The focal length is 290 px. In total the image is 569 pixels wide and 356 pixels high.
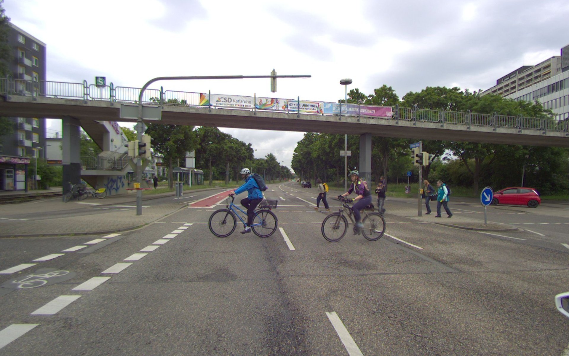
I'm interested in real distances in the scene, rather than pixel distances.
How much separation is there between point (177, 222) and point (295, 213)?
5.06 meters

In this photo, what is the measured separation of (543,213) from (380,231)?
44.1ft

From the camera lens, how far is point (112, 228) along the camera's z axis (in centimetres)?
797

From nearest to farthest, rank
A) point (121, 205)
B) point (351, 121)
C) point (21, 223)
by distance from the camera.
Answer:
point (21, 223) → point (121, 205) → point (351, 121)

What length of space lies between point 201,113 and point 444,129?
17.5 metres

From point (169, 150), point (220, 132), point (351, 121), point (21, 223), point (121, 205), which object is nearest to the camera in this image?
point (21, 223)

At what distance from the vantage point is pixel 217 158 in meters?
50.6

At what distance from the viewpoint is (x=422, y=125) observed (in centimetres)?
2082

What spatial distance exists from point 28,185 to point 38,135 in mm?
36269

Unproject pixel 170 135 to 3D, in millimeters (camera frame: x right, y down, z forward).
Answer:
(-12573, -4602, 31472)

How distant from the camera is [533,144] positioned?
95.6ft

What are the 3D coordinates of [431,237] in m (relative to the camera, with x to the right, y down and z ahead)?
(3.89, 1.49, 7.85)

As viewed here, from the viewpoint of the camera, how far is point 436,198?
13.3m

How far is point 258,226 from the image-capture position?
25.2 feet

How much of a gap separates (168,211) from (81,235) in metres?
5.06

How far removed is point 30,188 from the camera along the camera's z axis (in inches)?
1186

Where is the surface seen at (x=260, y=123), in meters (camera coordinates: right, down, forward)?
(-1.77, -3.72, 19.93)

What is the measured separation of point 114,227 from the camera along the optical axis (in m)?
8.05

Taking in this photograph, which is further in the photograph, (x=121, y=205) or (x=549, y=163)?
(x=549, y=163)

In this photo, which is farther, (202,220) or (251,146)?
(251,146)

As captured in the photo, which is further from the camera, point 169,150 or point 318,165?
point 318,165

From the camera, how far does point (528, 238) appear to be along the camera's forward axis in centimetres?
806

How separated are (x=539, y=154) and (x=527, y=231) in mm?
27759
